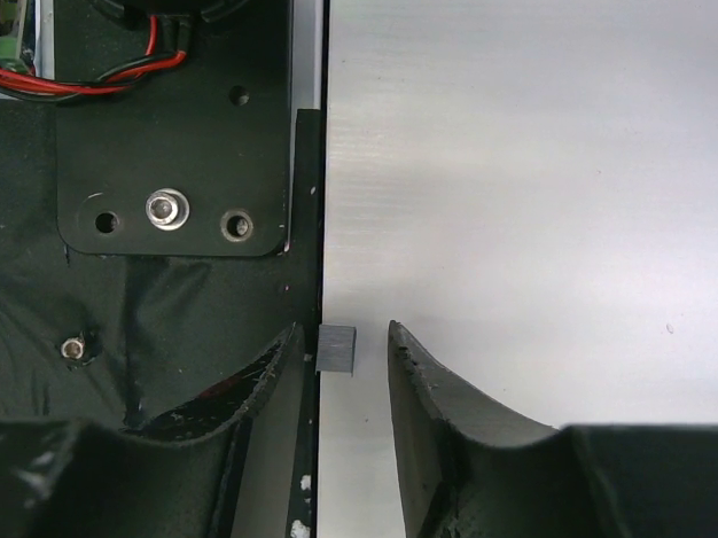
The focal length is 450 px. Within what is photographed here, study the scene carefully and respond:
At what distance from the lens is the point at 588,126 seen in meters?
0.156

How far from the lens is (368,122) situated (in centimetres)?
15.1

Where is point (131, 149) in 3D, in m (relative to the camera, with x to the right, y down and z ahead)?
(-0.070, -0.037, 0.136)

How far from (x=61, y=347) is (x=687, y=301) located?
21.7cm

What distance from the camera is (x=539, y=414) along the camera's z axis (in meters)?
0.161

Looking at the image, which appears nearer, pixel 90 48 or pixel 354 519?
pixel 90 48

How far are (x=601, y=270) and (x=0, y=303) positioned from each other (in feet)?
0.663

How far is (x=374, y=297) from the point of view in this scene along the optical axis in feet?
0.508

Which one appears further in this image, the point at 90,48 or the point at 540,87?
the point at 540,87

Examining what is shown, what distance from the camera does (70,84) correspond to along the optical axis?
5.13 inches

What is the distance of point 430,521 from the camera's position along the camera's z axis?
0.223ft

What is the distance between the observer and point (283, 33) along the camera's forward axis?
0.138m

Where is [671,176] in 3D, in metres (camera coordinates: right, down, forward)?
(0.111, -0.033, 0.159)

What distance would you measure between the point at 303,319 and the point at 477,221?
2.70 inches

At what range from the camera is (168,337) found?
14.7 cm

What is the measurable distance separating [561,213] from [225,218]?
11.4 centimetres

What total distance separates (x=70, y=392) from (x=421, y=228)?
0.128m

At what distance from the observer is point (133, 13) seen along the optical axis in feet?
0.430

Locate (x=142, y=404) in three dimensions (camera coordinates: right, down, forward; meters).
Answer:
(-0.072, 0.045, 0.147)

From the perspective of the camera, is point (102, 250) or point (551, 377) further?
point (551, 377)
